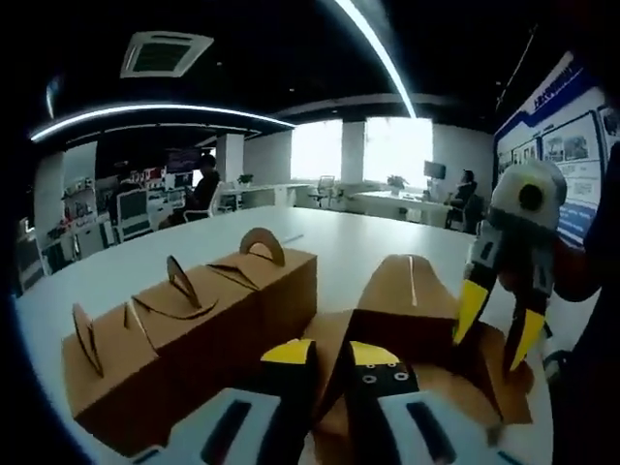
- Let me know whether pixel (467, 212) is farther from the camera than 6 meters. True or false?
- false
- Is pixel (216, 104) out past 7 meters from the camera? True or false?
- false
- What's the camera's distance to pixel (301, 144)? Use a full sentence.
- The camera is separated from pixel (301, 144) by 5.0 meters.
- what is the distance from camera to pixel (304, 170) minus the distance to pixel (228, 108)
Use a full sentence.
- Measured from the camera, pixel (304, 170) sits behind pixel (228, 108) by 2.2 meters.
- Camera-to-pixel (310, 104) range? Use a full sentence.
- From where the picture was taken, pixel (310, 104) is about 3.6 meters away.
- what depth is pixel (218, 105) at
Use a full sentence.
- As far as I can tell, pixel (218, 105) is 2.9 meters from the camera.
